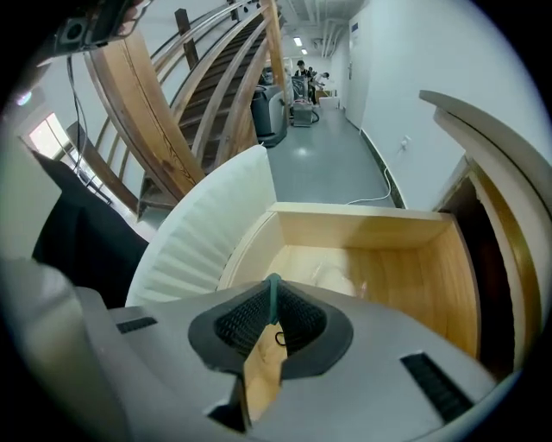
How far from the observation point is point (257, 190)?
139 mm

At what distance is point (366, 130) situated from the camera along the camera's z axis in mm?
1487

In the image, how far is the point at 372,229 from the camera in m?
0.157

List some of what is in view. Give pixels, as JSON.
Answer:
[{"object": "thin teal strip", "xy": [272, 292]}]

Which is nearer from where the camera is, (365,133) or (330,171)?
(330,171)

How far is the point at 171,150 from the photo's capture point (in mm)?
363

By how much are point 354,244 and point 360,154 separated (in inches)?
67.35

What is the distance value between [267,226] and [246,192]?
5.3cm

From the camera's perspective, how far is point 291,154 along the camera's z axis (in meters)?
1.476

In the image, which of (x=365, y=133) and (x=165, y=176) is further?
(x=365, y=133)

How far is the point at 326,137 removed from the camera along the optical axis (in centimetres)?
168.4

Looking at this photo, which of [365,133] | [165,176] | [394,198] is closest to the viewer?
[165,176]

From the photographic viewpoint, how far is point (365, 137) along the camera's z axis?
151.3 centimetres

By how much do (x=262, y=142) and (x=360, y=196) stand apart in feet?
4.124

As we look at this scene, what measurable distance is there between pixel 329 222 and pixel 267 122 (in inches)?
64.13

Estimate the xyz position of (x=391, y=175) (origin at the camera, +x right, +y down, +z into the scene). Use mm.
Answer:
(1053, -400, 925)

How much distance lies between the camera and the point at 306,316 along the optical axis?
71 millimetres

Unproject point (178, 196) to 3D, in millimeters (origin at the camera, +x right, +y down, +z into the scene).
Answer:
(-408, -96, 468)
